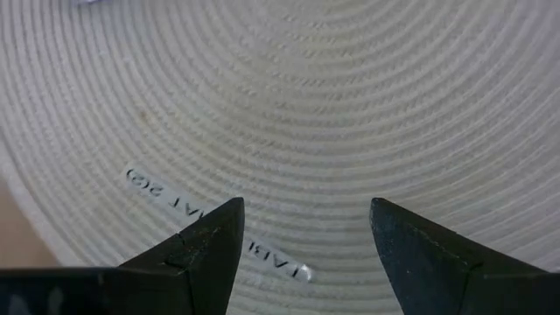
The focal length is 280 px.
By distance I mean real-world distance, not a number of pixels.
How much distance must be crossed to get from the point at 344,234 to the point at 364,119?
4.8cm

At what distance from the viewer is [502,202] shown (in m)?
0.107

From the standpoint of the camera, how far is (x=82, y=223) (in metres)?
0.138

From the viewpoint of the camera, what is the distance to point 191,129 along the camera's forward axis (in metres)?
0.128

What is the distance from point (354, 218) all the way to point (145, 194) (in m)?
0.095

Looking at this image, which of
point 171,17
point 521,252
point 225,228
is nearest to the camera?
point 225,228

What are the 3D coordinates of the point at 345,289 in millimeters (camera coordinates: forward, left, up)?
(117, -26, -54)

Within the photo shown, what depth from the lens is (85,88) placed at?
5.37 inches

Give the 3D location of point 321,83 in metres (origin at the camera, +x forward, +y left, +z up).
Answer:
(0.119, -0.016, 0.032)

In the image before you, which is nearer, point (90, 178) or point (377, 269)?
point (377, 269)

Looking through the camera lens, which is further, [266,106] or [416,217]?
[266,106]

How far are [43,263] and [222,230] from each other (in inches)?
4.96

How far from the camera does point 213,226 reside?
80 millimetres

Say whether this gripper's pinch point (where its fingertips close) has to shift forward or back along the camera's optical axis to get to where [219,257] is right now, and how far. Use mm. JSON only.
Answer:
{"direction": "back", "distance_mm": 33}

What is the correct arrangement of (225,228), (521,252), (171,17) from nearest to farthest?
(225,228) → (521,252) → (171,17)

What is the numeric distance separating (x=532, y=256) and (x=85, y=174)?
0.195m

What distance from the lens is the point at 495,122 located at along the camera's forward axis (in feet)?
0.351

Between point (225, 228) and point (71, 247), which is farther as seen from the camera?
point (71, 247)

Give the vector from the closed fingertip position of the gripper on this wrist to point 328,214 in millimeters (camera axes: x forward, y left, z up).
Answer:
(9, -9, -4)

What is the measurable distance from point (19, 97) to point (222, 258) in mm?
146

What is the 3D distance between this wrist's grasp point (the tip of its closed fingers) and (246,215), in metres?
0.030

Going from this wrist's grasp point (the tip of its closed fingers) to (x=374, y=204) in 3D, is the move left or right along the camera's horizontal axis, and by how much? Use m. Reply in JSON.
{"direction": "right", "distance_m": 0.023}

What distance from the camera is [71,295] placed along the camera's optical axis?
0.036 metres

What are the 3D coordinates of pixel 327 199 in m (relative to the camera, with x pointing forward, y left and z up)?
(0.118, -0.019, -0.016)

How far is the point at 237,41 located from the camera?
0.407ft

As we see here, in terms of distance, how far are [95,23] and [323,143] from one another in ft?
0.405

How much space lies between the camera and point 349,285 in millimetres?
117
